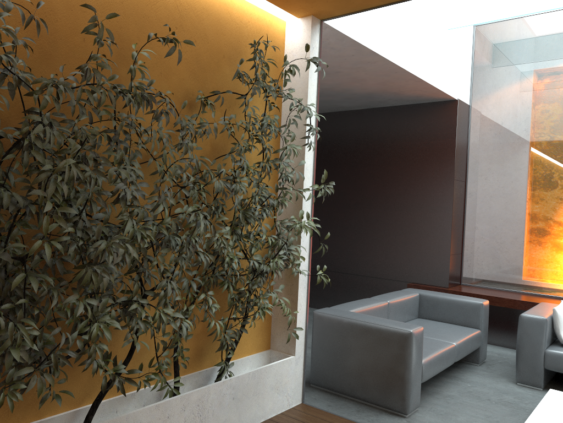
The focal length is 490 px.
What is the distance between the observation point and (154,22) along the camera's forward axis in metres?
2.90

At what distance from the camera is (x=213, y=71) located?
329 cm

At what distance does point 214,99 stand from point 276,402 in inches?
87.1

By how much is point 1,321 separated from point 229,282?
154 cm

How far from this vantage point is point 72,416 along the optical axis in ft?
8.49

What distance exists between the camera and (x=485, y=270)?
6.39 metres

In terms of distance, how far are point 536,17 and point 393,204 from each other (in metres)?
2.90

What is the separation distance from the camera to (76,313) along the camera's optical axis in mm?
2100

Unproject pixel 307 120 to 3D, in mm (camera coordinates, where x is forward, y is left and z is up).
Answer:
(3716, -195, 693)

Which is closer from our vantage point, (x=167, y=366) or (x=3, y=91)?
(x=3, y=91)

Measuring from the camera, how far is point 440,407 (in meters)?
3.88

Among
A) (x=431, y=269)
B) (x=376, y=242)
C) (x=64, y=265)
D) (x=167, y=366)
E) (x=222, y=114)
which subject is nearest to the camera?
(x=64, y=265)

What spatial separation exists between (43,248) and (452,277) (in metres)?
5.21

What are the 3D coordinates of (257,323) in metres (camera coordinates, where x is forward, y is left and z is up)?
(3.75, 0.19, -0.86)

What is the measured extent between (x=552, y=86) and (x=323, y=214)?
344 centimetres

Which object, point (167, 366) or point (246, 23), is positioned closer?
point (167, 366)

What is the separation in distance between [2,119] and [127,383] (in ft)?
5.27

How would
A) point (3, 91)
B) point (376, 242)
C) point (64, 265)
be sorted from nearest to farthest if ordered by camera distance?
1. point (3, 91)
2. point (64, 265)
3. point (376, 242)

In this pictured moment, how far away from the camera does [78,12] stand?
2539mm

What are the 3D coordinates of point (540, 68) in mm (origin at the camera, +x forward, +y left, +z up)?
(6034, -3201, 1766)

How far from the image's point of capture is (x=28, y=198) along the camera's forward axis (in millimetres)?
2384

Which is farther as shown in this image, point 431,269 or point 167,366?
point 431,269

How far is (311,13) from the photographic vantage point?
3.68 metres
